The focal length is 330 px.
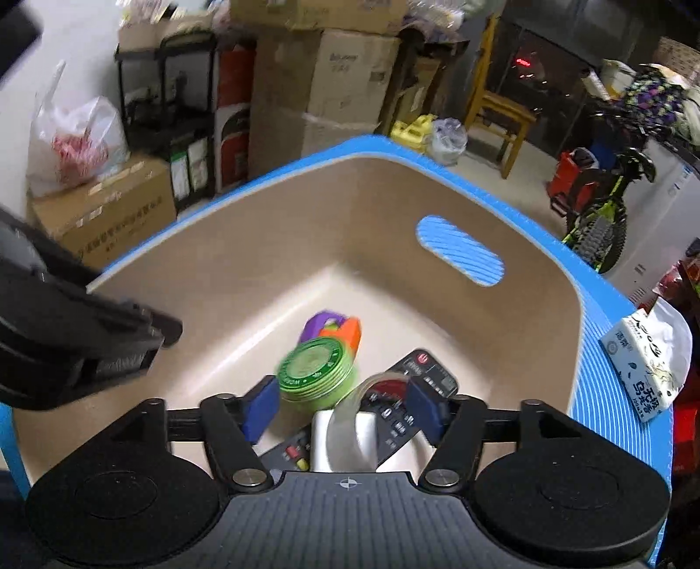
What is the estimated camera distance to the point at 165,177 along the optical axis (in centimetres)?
76.3

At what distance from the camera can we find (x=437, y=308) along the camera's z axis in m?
0.286

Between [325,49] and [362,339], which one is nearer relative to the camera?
[362,339]

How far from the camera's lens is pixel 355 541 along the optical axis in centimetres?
4.2

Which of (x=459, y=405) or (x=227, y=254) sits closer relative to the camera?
(x=459, y=405)

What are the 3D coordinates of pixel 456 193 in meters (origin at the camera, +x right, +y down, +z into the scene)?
(0.081, -0.086, 0.228)

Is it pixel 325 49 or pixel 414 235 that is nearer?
pixel 414 235

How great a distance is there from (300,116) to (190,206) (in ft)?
1.635

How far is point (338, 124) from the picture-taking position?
88.1 centimetres

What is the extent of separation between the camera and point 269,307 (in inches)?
10.12

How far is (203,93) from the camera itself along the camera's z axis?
2.511 ft

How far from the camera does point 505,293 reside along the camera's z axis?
9.43 inches

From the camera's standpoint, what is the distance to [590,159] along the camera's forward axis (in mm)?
1395

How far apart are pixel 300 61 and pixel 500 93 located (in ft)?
8.219

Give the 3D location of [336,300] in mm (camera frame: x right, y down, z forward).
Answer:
(-12, -6, 289)

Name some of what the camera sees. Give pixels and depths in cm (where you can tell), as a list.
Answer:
- remote (427, 372)
- bin (245, 245): 19.4 cm
- tape roll (350, 427): 15.8 cm
- green tin (317, 372): 18.2 cm
- toy (335, 328)
- tissue pack (648, 363)

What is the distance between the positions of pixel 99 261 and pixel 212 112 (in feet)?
1.817

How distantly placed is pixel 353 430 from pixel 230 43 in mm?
1042
